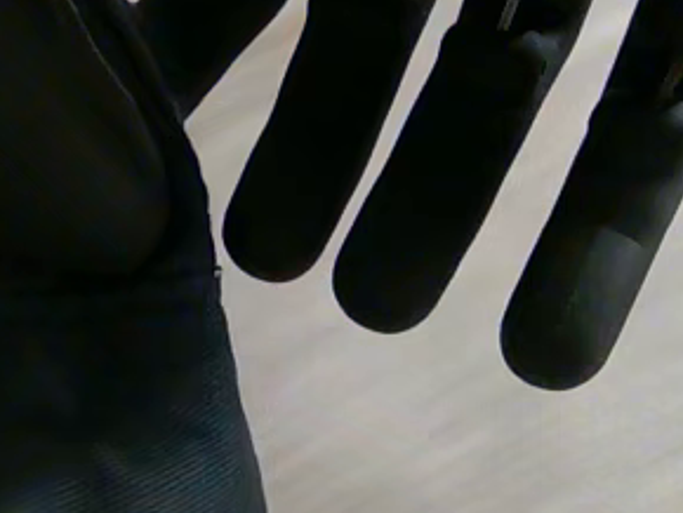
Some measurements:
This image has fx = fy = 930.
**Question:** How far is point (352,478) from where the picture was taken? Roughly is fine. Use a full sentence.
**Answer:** The z-distance from the camera to point (352,478) is 0.51 m.

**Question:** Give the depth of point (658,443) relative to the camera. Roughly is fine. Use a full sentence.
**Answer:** Seen from the camera, point (658,443) lies at a depth of 0.55 m.

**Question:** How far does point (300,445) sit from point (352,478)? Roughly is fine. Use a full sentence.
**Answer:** Point (352,478) and point (300,445) are 0.03 m apart.

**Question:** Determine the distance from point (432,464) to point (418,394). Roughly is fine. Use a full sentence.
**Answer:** The direct distance between point (432,464) and point (418,394) works out to 0.04 m.

